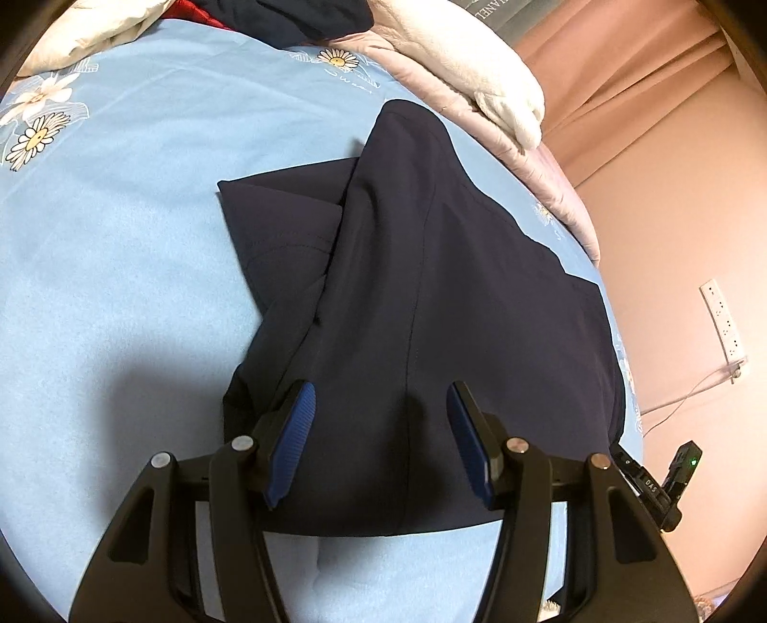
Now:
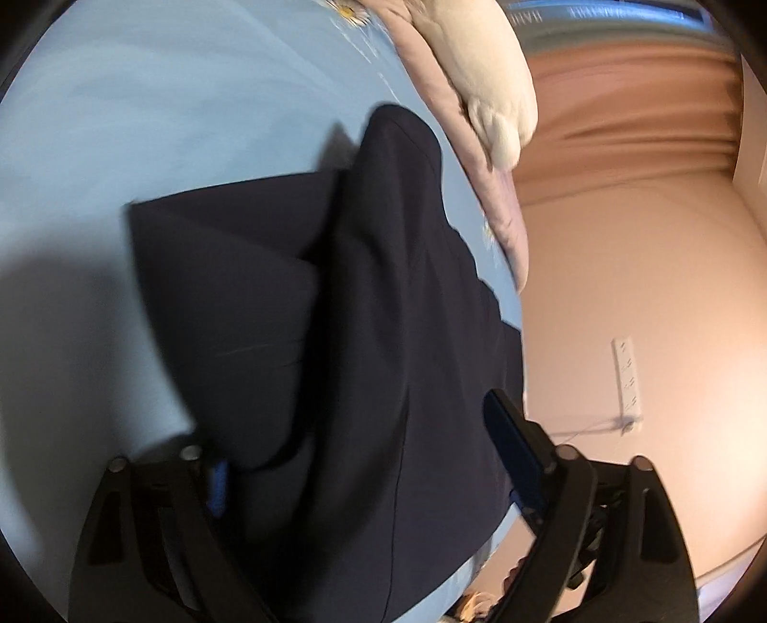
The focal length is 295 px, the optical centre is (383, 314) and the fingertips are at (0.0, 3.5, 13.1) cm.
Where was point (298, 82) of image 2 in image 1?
[315, 119]
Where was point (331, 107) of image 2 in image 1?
[346, 129]
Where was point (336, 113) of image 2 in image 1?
[352, 132]
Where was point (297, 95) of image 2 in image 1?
[317, 126]
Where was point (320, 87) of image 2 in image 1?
[334, 119]
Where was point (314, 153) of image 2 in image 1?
[339, 156]
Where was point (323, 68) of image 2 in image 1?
[332, 107]
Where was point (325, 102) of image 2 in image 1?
[341, 127]
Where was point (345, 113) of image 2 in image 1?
[359, 131]
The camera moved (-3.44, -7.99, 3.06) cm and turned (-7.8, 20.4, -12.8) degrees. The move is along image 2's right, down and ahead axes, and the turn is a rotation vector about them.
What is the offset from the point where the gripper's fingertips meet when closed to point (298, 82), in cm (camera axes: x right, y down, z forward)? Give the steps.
In image 1: (315, 119)
Lens distortion: large, but it mostly cancels out here
Without the rotation = (315, 119) rotated by (7.8, -20.4, 12.8) degrees = (240, -7)
Shift in y = -7 − 82 = -89 px
Pixels from centre = -7 − 314 = -321 px
Depth = (focal length × move down − pixels from centre × move ahead) / shift = (295 × (-7.99) − (-321) × 3.06) / (-89) = (-2357.05 − (-982.26)) / (-89) = -1374.79 / (-89) = 15.4 cm
Right of the camera ≈ -6.1 cm
Down from the camera ≈ -16.5 cm
From the fingertips = (right, down, depth) − fingertips = (-6.1, -16.5, 15.4) − (0.0, 3.5, 13.1) = (-6.1, -20.0, 2.3) cm
Is that point where the fingertips would close? no
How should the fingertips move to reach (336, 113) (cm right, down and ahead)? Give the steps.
In image 1: (352, 132)
Lens distortion: too large to triangulate
Estimated depth ≈ 17.9 cm
Right of the camera ≈ -3.5 cm
Down from the camera ≈ -14.8 cm
From the fingertips = (right, down, depth) − fingertips = (-3.5, -14.8, 17.9) − (0.0, 3.5, 13.1) = (-3.5, -18.3, 4.8) cm
Is that point where the fingertips would close? no
